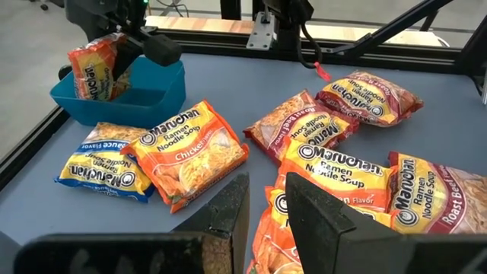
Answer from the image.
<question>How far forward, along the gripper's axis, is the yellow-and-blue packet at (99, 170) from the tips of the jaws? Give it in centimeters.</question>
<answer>Around 19.0cm to go.</answer>
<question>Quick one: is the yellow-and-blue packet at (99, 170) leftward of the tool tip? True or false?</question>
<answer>true</answer>
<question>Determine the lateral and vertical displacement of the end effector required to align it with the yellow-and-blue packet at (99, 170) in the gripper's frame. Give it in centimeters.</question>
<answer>Shift 20.2cm left and 9.2cm down.</answer>
